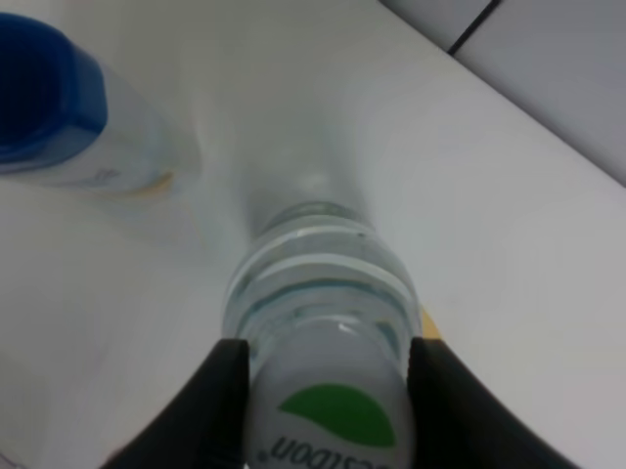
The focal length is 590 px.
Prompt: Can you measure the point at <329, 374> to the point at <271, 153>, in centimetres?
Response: Approx. 20.5 cm

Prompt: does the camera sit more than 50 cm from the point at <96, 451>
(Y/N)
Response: N

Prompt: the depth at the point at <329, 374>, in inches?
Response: Approx. 3.8 in

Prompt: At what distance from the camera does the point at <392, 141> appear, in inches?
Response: Approx. 11.6 in

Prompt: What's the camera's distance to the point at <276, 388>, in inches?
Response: Approx. 3.8 in

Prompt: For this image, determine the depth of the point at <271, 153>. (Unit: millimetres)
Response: Approx. 290 mm

